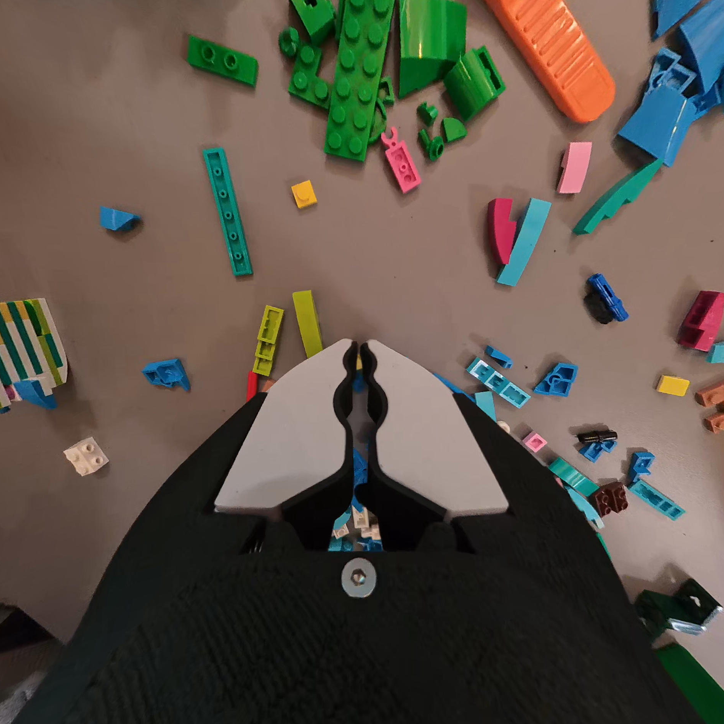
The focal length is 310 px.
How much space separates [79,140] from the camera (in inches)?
4.89

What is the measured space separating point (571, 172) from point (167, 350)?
190 millimetres

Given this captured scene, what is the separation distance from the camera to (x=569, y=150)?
0.384 ft

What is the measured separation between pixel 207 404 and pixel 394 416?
0.372 feet

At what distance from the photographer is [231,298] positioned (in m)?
0.142

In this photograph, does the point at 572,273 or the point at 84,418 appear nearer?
the point at 572,273

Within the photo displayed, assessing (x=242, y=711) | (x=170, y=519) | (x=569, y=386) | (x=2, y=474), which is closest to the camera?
(x=242, y=711)

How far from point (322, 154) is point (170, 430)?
152 millimetres

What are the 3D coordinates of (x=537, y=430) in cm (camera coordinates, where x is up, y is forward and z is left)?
(-3.5, 15.9, -9.0)

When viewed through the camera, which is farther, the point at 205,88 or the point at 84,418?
the point at 84,418

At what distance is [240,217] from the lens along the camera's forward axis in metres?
0.131

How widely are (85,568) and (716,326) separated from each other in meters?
0.362

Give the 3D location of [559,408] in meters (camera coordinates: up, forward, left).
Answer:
(-0.023, 0.155, -0.099)

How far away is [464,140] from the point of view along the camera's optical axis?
121mm

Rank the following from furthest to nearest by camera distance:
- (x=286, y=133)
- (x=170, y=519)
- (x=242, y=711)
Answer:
(x=286, y=133) > (x=170, y=519) > (x=242, y=711)

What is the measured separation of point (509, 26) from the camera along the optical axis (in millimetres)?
107

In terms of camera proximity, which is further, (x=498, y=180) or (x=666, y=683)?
(x=498, y=180)

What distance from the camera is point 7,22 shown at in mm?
113

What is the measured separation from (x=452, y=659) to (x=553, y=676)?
0.51 inches

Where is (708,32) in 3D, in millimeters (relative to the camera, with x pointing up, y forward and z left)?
(111, 105, -116)

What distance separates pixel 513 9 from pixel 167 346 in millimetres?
188

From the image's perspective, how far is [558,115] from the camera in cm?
11.8

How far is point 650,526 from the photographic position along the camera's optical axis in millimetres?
175
